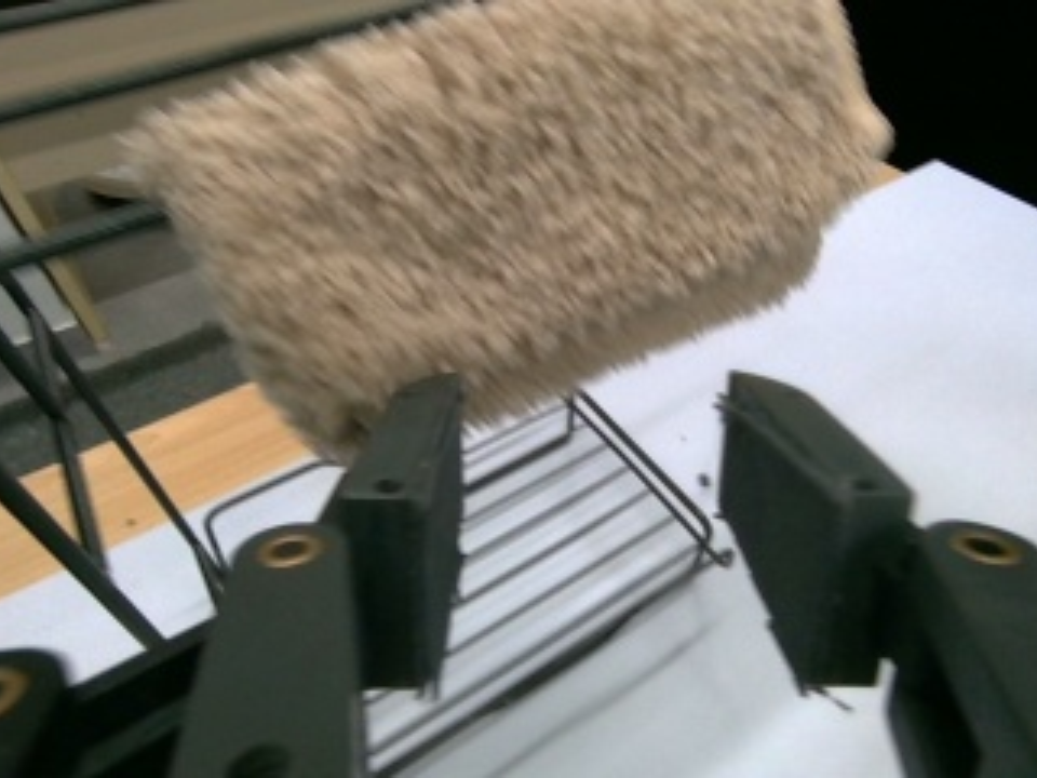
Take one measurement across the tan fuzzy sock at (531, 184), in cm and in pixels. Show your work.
Real size ≈ 12.6 cm
Edge pixels: (220, 307), (853, 58)
Size in the image = √((853 − 220)² + (307 − 58)²) = 680 px
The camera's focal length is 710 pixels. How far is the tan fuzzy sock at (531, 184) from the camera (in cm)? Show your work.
Depth = focal length × real size ÷ size in the image = 710 × 12.6 ÷ 680 = 13.2 cm
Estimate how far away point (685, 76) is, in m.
0.126
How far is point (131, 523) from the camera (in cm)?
39.6
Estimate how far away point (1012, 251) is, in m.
0.539
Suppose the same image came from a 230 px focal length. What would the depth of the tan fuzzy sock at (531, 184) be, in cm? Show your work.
Depth = focal length × real size ÷ size in the image = 230 × 12.6 ÷ 680 = 4.3 cm
